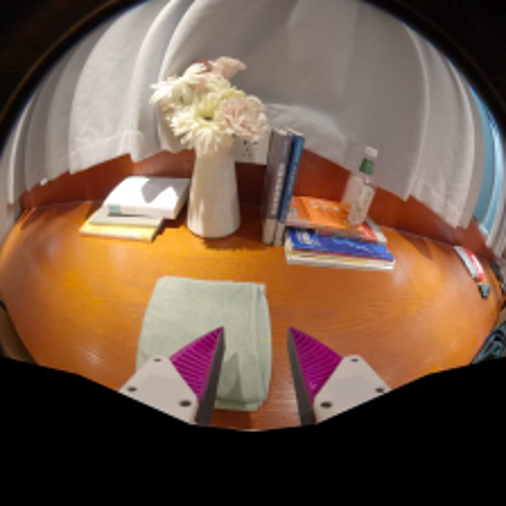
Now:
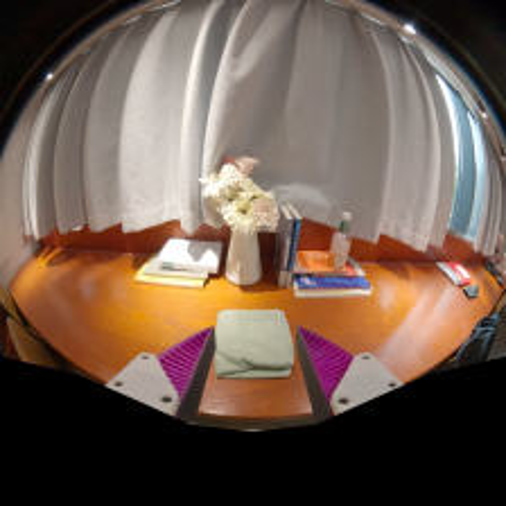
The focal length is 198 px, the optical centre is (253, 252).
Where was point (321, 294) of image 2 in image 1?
[326, 262]
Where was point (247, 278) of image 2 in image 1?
[215, 228]
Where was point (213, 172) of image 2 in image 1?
[172, 76]
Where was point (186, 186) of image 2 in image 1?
[135, 98]
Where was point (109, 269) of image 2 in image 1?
[64, 222]
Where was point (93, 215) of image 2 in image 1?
[50, 162]
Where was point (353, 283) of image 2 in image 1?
[371, 251]
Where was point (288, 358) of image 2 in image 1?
[260, 375]
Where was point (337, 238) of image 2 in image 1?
[355, 183]
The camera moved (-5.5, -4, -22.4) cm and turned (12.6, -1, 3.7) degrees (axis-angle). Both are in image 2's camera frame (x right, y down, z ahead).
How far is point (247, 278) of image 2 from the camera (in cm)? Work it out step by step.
Match in image 1: (215, 228)
Lens distortion: small
Without the rotation = (215, 228) rotated by (-12.6, 1, -3.7) degrees = (219, 274)
Shift in x = 219 - 247 = -28 px
Pixels from centre = 219 - 253 = -34 px
Depth = (focal length * move right - pixels from centre * move ahead) / shift = (198 * (-5.5) - (-34) * (-22.4)) / (-28) = (-1089 - 761.6) / (-28) = -1850.6 / (-28) = 66.1 cm
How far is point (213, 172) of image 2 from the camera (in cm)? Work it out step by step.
Match in image 1: (172, 76)
Lens distortion: too large to triangulate
Depth: about 52.1 cm
